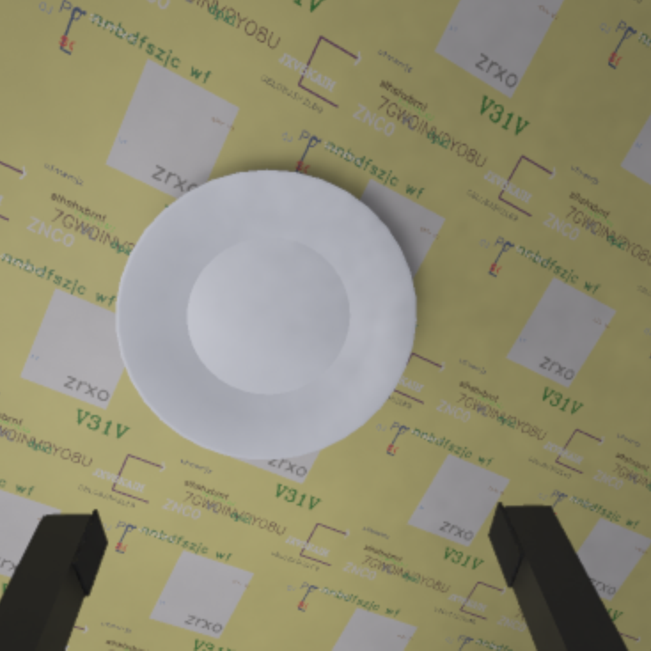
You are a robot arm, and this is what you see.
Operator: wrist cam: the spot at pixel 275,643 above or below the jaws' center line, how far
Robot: down 359mm
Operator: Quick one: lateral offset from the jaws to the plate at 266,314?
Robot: left 21mm
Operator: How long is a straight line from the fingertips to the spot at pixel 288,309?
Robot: 233mm
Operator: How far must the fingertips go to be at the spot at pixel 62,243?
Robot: 279mm
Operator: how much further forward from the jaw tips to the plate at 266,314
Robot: 221mm
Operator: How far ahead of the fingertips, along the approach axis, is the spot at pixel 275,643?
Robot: 140mm
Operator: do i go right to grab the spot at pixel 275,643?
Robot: no
